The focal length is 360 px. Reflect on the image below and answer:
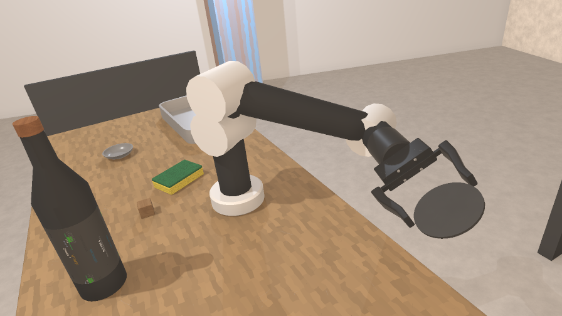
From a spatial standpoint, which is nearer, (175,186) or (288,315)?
(288,315)

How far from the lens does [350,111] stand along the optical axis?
0.752m

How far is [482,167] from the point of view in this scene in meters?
1.980

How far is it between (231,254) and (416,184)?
149.3 centimetres

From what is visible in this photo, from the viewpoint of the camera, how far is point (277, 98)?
2.210ft

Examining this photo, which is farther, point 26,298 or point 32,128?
point 26,298

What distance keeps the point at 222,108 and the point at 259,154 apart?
35.6 centimetres

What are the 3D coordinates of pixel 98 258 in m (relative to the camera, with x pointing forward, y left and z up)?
(0.557, 0.280, -0.153)

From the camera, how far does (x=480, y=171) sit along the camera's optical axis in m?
1.951

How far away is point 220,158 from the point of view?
0.702 metres

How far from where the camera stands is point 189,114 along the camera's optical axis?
4.122 feet

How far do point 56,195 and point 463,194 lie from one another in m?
0.571

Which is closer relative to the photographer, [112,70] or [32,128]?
[32,128]

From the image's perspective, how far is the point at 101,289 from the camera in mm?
579

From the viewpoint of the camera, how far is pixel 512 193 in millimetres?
1764

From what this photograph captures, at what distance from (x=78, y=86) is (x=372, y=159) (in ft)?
5.105

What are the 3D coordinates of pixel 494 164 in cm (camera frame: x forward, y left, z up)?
(199.5, -117.1, -3.6)
